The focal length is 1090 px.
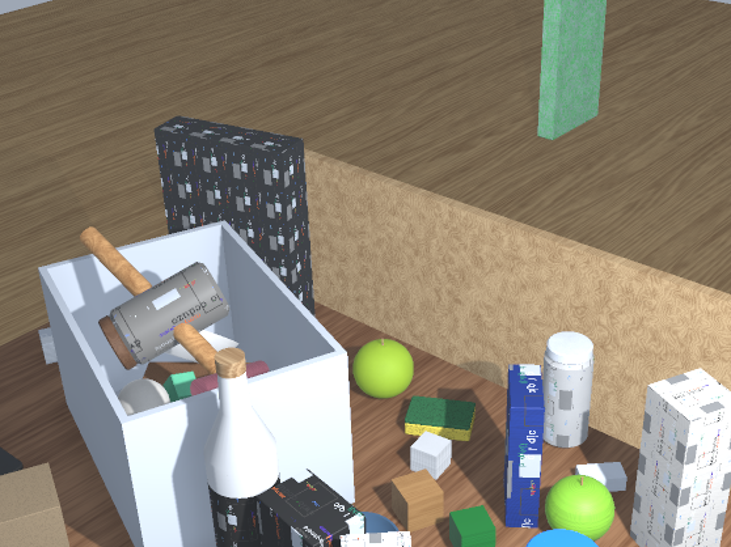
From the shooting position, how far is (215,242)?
1513 millimetres

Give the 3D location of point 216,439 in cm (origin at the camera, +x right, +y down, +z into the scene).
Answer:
(-15.1, 16.8, 110.5)

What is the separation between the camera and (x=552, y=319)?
67.58 inches

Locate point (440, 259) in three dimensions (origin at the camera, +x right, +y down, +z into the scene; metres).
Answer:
(0.127, -0.023, 1.834)

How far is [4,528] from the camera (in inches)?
46.52

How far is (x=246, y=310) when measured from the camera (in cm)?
150.0

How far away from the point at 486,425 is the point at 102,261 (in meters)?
0.543

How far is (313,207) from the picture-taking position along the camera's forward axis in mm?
2007

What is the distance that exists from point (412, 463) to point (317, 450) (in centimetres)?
16.1

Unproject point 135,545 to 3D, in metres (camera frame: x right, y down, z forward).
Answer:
(-0.267, 0.316, 1.264)

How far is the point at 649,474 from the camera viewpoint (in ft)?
3.917

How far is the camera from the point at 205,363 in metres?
1.274

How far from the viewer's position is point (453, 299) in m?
1.850

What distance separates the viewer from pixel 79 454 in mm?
1426
